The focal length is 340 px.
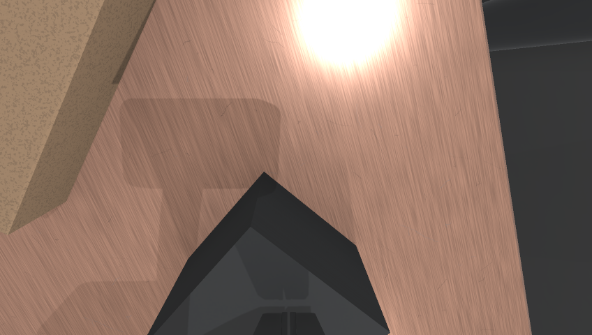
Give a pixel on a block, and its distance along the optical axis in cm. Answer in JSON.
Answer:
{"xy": [271, 273], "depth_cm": 10.9}

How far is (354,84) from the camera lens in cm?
15.2

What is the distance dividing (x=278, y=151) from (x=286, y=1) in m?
0.06

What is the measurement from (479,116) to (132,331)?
20.7 cm

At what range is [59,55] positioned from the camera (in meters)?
0.11

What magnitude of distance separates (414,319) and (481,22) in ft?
0.49

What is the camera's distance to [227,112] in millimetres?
154

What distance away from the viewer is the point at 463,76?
0.15 metres

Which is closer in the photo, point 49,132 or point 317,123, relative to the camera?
point 49,132

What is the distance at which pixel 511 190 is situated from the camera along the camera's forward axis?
80.6 cm

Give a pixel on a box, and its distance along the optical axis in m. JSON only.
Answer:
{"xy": [56, 93], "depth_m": 0.115}

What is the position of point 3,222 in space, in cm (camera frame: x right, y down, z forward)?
(-10.8, 2.0, 12.7)

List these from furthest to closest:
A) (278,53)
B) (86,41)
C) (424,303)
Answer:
(424,303) > (278,53) > (86,41)

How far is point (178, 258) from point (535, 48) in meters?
0.68

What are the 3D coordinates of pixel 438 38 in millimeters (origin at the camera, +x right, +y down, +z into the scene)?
(62, -56, 148)

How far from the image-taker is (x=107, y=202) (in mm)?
165

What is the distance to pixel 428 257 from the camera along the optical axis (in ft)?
0.58

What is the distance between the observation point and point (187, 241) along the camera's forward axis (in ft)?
0.56

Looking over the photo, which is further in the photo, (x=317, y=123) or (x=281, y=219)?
(x=317, y=123)
